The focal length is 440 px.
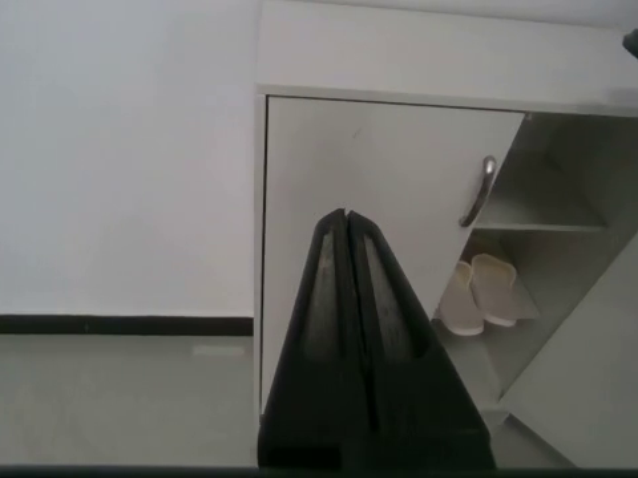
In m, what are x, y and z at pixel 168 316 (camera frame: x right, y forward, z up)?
(-0.319, 0.909, -0.164)

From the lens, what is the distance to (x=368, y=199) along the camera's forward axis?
1.361ft

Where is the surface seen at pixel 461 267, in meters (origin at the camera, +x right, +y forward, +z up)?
(0.233, 0.717, -0.047)

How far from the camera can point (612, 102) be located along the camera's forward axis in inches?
15.18

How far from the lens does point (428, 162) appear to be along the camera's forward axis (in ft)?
1.296

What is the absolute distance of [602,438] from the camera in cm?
66.3

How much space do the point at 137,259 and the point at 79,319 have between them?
0.737ft

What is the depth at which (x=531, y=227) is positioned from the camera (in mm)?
570

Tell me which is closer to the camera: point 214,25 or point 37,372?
point 214,25

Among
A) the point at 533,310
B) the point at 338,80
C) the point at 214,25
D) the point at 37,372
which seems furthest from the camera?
the point at 37,372

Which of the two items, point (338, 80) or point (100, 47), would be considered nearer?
point (338, 80)

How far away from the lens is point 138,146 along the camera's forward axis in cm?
64.8

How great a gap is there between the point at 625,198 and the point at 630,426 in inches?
13.17

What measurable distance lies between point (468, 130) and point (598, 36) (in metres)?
0.321

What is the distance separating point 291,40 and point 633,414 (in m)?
0.669

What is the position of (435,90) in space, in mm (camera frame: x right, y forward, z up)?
(93, 354, 120)

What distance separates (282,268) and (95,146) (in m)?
0.384

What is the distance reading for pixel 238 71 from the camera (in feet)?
1.921

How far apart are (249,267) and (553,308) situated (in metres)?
0.523

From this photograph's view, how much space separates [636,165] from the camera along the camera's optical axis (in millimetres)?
532

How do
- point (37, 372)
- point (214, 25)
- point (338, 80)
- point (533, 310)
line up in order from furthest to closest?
point (37, 372), point (533, 310), point (214, 25), point (338, 80)

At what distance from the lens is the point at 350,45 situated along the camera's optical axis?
41.7 centimetres

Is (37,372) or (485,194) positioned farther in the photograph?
(37,372)
